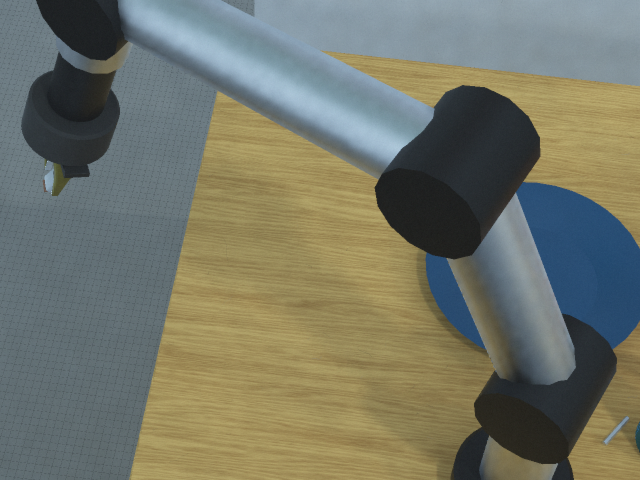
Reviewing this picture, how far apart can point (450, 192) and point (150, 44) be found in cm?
29.1

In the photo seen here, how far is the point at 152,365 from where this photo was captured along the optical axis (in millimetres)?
2049

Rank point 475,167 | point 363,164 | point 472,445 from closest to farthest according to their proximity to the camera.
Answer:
point 475,167 → point 363,164 → point 472,445

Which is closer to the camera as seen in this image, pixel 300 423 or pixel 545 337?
pixel 545 337

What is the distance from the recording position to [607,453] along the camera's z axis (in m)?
1.173

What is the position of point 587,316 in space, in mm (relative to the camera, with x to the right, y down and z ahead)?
(265, 76, 1255)

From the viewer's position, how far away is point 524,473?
1050mm

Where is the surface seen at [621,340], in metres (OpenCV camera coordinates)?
(0.291, 0.097, 1.223)

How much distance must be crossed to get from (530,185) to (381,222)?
0.162 meters

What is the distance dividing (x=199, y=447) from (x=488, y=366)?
288 millimetres

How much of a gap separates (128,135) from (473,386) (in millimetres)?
1272

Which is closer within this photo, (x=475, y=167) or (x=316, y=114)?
(x=475, y=167)

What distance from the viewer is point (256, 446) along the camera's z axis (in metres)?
1.164

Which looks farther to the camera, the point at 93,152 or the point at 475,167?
the point at 93,152

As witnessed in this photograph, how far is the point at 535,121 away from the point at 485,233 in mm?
605

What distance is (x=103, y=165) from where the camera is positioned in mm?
2288

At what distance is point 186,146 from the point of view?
7.616 ft

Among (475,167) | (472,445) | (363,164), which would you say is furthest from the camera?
(472,445)

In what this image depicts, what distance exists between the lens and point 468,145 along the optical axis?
2.717ft

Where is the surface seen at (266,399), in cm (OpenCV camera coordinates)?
(-5.0, 15.0, 119.3)

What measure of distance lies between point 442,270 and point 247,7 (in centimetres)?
138.9

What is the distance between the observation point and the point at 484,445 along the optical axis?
1134 millimetres

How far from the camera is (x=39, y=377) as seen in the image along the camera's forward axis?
2.029 meters
